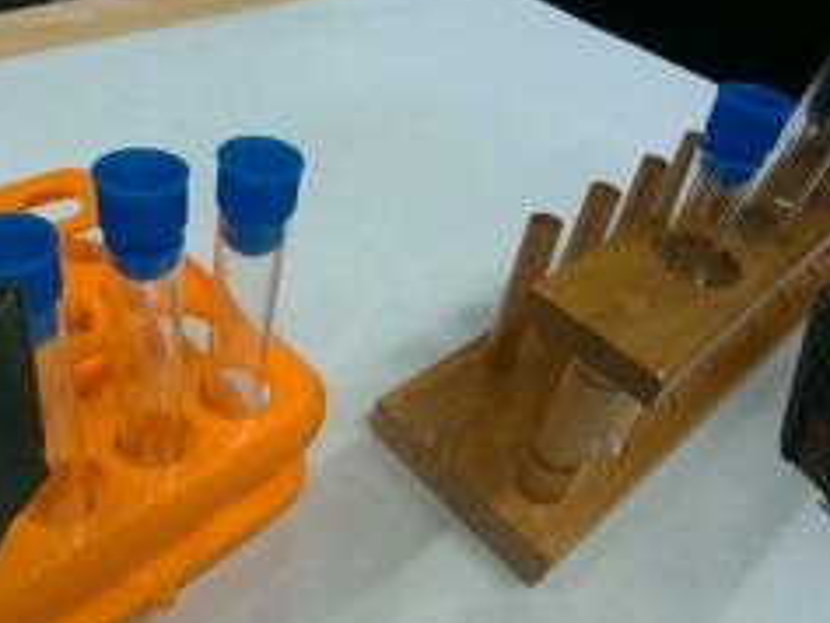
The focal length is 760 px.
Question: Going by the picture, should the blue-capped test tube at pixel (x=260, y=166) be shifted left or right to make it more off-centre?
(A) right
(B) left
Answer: (B) left

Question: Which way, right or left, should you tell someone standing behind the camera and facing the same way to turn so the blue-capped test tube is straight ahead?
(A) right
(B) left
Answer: (B) left

